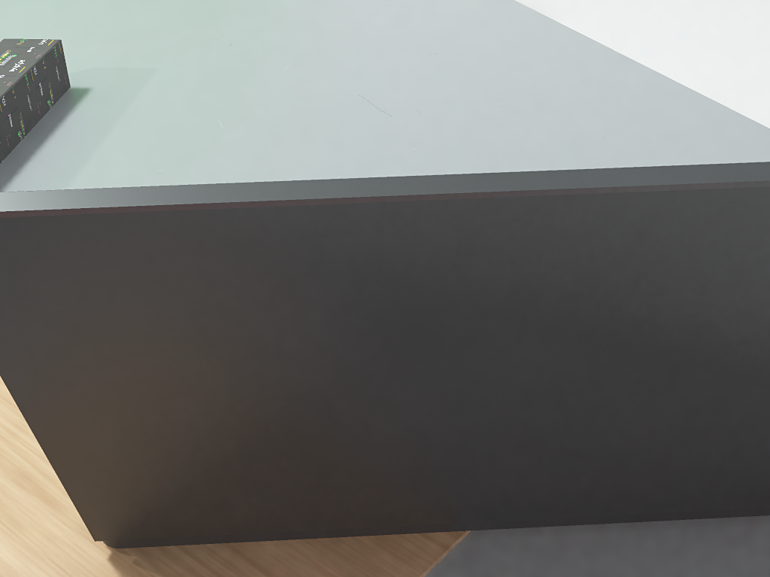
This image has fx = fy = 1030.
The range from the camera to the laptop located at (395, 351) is 11.6 in.
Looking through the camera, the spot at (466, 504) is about 15.0 in away.
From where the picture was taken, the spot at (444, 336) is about 11.4 in away.
